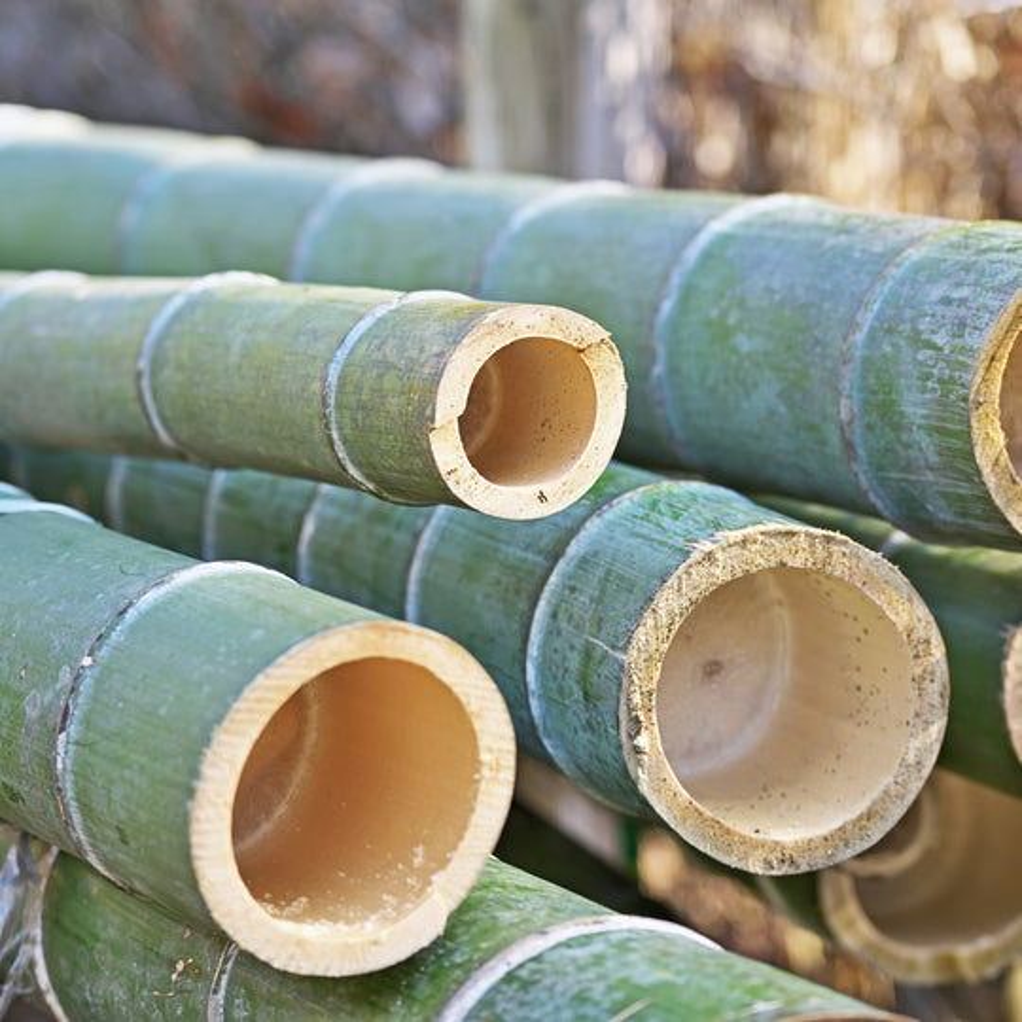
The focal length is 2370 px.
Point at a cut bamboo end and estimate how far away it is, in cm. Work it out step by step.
Pixel: (351, 799)
Endpoints: (260, 954), (449, 640)
Size in pixels = sqrt((449 - 260)^2 + (954 - 640)^2) = 366 px
True size ≈ 11.0 cm
Distance = focal length * true size / size in pixels = 2370 * 11.0 / 366 = 71.2 cm
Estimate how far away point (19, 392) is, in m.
0.908
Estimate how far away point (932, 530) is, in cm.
82.7
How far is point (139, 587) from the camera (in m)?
0.730
